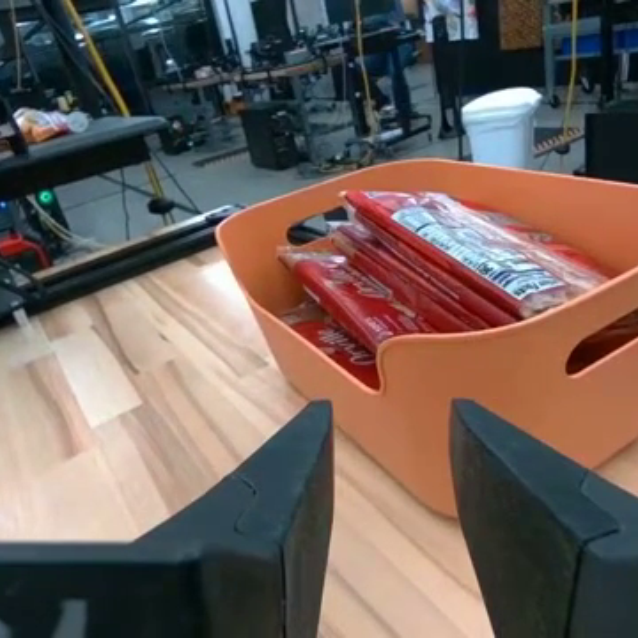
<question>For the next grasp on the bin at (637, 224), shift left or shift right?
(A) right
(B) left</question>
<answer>A</answer>
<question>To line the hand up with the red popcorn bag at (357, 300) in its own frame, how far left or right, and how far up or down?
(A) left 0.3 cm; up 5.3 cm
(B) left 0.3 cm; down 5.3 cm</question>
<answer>B</answer>
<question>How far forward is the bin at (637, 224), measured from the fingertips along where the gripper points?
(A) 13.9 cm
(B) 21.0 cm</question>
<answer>B</answer>
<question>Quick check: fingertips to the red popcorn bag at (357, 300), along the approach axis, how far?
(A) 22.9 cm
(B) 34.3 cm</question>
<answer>A</answer>
